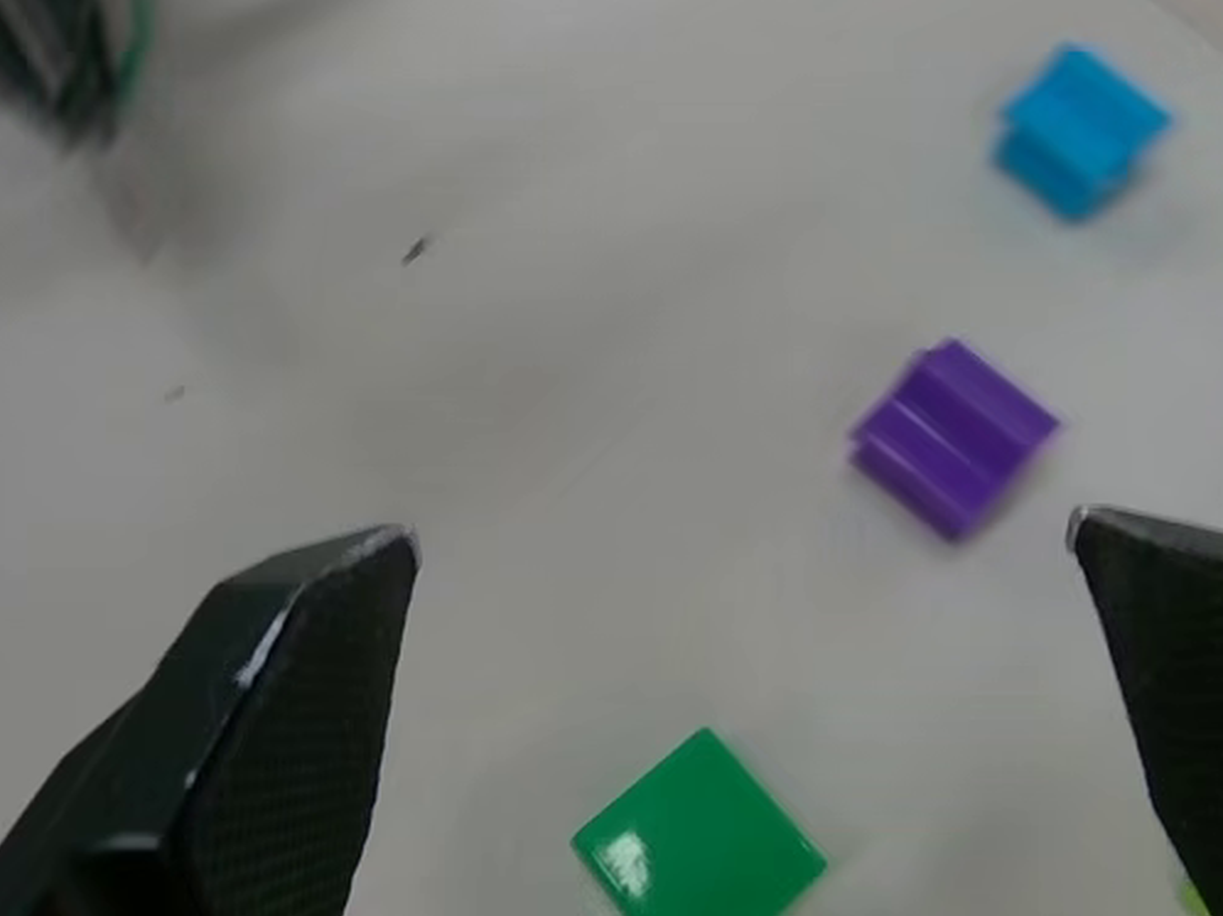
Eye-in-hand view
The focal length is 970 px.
If the goal is to get the blue cube at pixel (1079, 128) farther from the photo's vertical midline, should I tap its left or right side?
Answer: left
Suppose wrapping paper unrolled sideways across the frame reached the dark green cube at pixel (696, 853) first and the purple cube at pixel (954, 433) second. Which edge, right or left, did it start at?
Answer: left
If a scanner swept across the photo starting from its left edge, which would it reach first, the purple cube at pixel (954, 433) or the dark green cube at pixel (696, 853)?
Answer: the dark green cube
